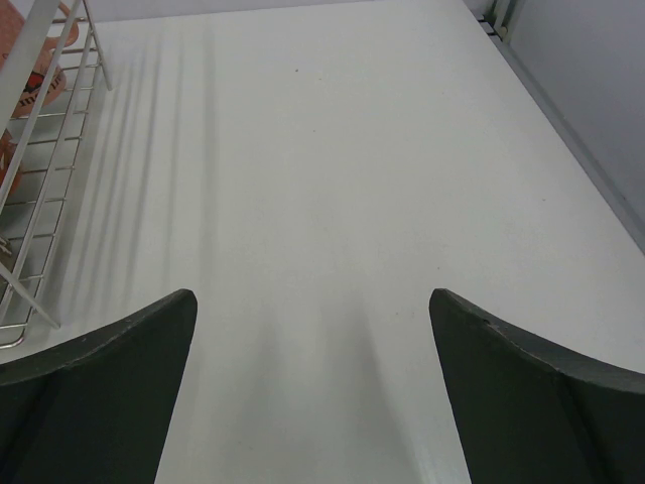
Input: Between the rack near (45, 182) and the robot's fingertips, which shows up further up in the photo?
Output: the rack near (45, 182)
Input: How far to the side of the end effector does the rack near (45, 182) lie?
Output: 7.0 inches left
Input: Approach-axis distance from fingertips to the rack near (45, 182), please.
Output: approx. 4.6 inches
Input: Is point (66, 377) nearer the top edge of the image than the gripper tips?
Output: no
